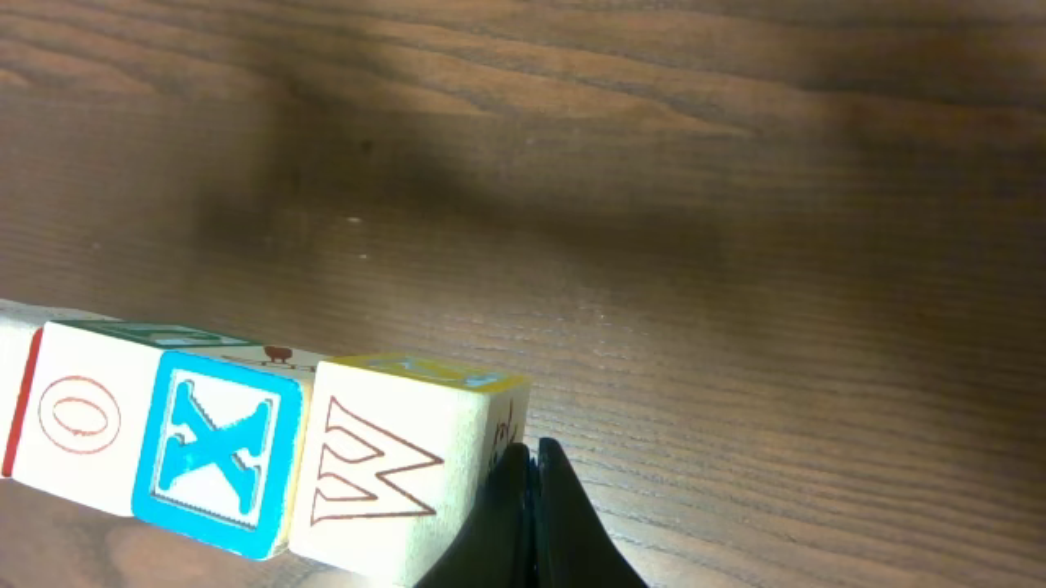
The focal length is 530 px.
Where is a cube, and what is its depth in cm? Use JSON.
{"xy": [231, 392], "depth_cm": 9.1}
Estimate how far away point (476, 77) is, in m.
0.23
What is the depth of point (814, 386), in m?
0.19
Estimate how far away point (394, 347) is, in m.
0.22
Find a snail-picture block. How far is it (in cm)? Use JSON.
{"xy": [415, 418], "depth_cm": 8.2}
